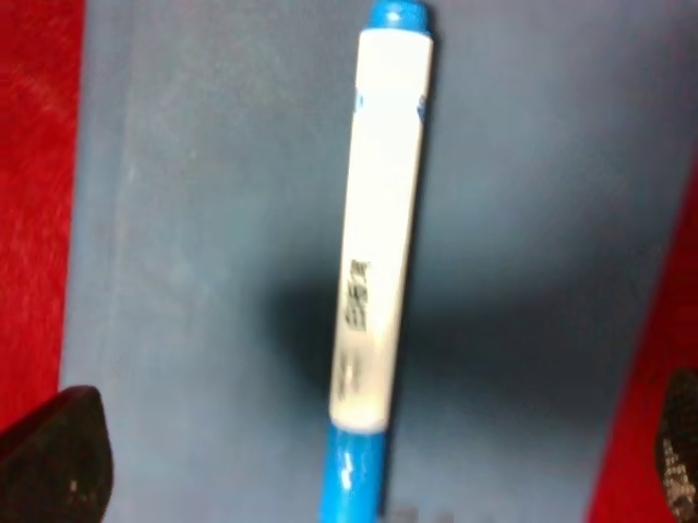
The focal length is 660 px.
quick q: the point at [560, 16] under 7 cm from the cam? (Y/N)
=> N.
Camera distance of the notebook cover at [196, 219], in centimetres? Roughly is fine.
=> Approximately 18 cm.
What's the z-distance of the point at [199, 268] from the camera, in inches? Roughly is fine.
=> Approximately 7 in.
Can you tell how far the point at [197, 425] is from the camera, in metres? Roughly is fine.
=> Approximately 0.19 m.
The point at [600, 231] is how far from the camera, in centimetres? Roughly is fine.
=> Approximately 17 cm.
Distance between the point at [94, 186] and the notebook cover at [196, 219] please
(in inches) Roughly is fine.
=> Approximately 1 in.
